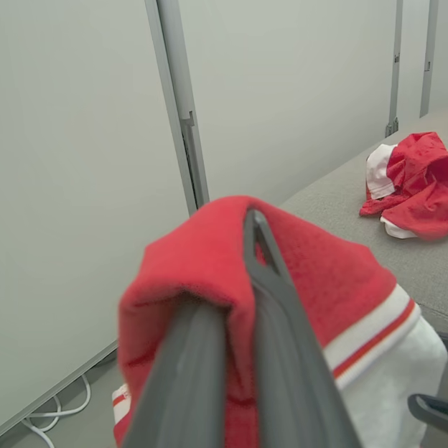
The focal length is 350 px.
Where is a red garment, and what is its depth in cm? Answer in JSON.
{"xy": [437, 203], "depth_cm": 47.1}
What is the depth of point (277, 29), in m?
0.912
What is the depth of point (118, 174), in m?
0.687
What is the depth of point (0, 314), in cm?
57.6
